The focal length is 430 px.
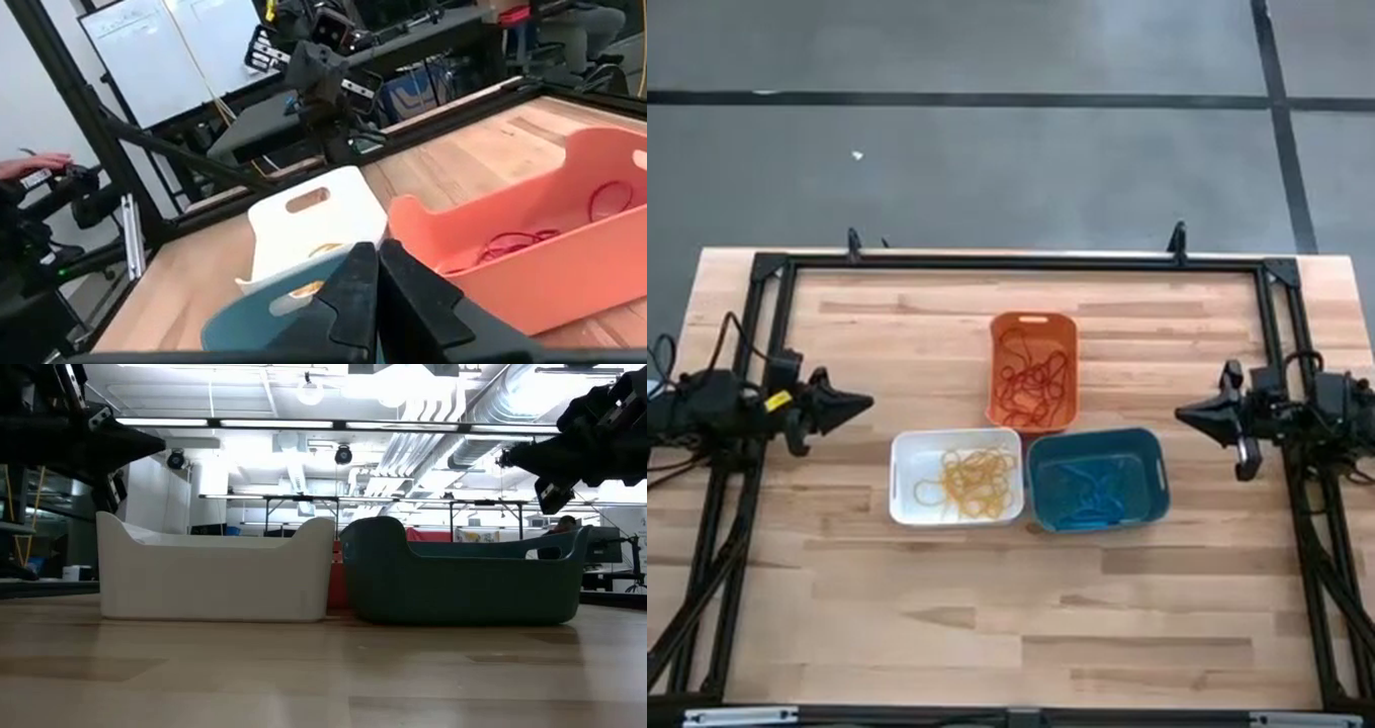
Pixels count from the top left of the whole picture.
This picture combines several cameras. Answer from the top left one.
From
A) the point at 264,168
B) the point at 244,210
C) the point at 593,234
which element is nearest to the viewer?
the point at 593,234

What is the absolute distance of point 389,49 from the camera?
102.4 cm

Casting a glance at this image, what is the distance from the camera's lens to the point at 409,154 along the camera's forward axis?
72.5cm

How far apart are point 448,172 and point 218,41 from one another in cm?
290.0

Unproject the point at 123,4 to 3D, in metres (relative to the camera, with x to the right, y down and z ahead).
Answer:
(-1.384, -1.229, 3.062)

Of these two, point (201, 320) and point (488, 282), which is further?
point (201, 320)

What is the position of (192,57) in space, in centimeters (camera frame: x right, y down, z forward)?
(-93.4, -89.9, 316.8)

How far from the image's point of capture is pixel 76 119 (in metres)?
0.71

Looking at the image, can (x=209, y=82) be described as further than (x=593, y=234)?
Yes

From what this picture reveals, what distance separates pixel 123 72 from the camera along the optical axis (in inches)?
124.89

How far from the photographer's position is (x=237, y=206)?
30.76 inches

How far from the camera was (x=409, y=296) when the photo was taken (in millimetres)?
75

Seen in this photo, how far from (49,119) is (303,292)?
9.806 feet

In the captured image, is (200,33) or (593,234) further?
(200,33)

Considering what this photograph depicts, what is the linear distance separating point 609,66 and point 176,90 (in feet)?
10.01

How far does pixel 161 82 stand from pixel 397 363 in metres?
3.44

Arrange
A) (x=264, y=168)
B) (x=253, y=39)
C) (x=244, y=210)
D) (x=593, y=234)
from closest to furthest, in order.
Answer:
1. (x=593, y=234)
2. (x=253, y=39)
3. (x=244, y=210)
4. (x=264, y=168)

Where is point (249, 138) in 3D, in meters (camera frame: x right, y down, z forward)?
(-0.185, -0.109, 1.107)

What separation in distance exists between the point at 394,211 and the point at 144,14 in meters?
3.23

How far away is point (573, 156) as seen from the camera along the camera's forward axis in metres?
0.38

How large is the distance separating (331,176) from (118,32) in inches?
123.21

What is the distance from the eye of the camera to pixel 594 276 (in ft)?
0.88

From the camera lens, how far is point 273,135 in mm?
1090
